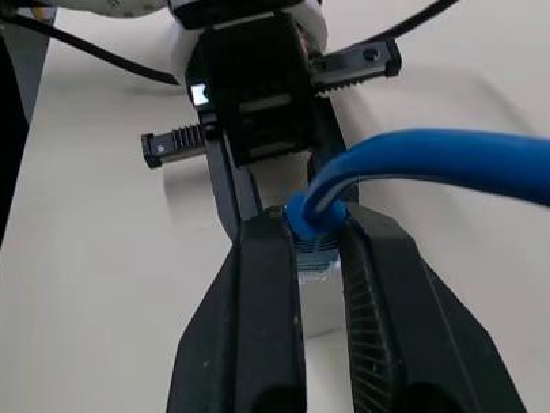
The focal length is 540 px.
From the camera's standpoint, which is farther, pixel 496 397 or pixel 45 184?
pixel 45 184

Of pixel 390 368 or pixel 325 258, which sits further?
pixel 325 258

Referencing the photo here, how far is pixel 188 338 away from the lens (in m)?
0.067

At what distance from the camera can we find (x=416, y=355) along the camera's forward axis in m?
0.063

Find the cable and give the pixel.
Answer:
(538, 175)

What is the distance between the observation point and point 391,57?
17.6 cm

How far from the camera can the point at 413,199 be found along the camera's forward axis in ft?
0.674

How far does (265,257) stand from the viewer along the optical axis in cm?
7.5

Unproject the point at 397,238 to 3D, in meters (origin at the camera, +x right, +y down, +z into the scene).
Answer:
(0.018, 0.005, 0.079)

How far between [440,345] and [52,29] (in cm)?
26.2

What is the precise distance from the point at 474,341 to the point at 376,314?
1.2 centimetres

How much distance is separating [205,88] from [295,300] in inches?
4.63

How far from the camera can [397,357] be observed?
64mm

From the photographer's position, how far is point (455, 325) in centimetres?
6.7

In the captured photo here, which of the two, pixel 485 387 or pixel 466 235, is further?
pixel 466 235

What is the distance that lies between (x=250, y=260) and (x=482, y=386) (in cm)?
3.2

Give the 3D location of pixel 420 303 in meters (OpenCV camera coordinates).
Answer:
(0.018, 0.012, 0.069)

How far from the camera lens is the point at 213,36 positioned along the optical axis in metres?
0.160
